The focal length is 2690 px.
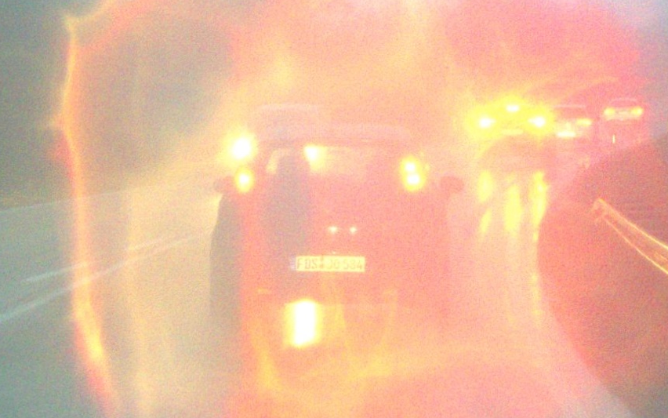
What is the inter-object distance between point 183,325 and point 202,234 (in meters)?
0.60

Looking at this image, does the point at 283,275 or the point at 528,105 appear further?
the point at 528,105

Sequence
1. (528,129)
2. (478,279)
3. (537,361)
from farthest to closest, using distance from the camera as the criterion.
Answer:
(528,129) → (478,279) → (537,361)

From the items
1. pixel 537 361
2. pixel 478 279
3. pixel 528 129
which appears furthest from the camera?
pixel 528 129

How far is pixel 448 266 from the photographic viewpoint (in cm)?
1731

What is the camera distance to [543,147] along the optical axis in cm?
6501

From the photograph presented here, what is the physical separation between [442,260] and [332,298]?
75cm

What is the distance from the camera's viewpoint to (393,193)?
17343 mm

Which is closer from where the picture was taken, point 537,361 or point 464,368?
point 537,361

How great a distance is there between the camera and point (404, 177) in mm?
17488

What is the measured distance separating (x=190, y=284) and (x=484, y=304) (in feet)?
6.22

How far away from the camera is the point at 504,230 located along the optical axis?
1750 cm

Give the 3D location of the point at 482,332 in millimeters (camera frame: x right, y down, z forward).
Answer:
(950, 781, 17193)

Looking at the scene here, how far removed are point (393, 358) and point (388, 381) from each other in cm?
18

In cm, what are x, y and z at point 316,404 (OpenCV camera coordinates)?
(-11, 125, 1734)

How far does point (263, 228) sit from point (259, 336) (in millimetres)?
690

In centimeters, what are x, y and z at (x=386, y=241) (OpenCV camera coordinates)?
(34, 21, 1735)

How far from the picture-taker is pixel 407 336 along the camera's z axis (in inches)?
680

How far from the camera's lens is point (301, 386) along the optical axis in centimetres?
1741

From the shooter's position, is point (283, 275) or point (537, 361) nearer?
point (537, 361)

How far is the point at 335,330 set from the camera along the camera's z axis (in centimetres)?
1729

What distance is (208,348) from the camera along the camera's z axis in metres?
17.3

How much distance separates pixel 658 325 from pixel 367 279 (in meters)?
2.80
